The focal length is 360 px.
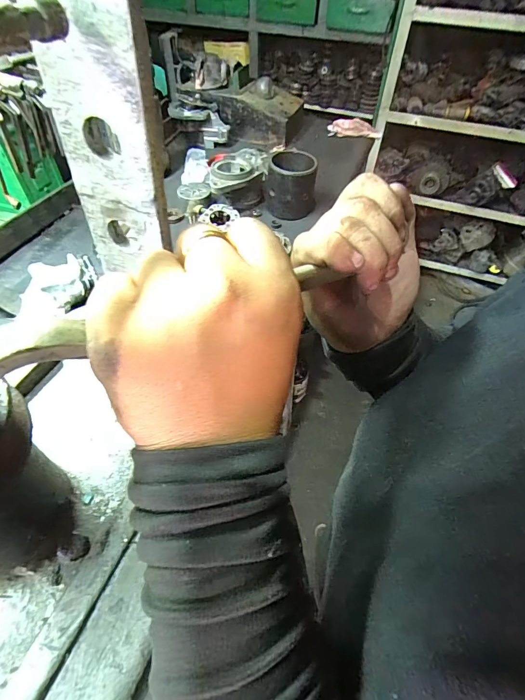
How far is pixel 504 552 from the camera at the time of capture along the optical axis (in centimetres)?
13.8

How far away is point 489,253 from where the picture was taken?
179.8cm

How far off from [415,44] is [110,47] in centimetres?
176.2

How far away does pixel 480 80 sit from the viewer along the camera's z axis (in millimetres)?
1379

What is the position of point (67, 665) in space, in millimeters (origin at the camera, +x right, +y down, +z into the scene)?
(-84, 135, 154)

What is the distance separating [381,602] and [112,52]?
9.99 inches

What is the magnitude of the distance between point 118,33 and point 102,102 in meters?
0.028

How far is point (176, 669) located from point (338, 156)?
1125 millimetres

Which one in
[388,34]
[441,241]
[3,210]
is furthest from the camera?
[441,241]

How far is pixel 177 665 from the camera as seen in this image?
12.0 cm

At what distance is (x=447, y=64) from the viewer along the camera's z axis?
4.652 ft

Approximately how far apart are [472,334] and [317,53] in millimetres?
1817

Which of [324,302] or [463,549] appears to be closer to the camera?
[463,549]

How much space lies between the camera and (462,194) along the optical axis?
5.126 ft

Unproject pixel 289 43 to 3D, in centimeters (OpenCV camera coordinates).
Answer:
(11.0, -126.9, 148.8)

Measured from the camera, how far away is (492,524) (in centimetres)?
15.0

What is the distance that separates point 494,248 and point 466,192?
1.349ft

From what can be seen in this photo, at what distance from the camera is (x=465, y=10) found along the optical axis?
3.828 feet

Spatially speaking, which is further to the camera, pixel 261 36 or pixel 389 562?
pixel 261 36

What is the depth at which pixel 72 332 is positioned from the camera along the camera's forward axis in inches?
5.04

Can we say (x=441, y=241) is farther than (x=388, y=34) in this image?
Yes

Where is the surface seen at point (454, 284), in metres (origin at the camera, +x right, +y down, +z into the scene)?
(1.024, -0.350, 1.917)

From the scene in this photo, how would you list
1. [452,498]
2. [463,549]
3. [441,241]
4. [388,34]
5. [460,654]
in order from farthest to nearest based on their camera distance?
1. [441,241]
2. [388,34]
3. [452,498]
4. [463,549]
5. [460,654]
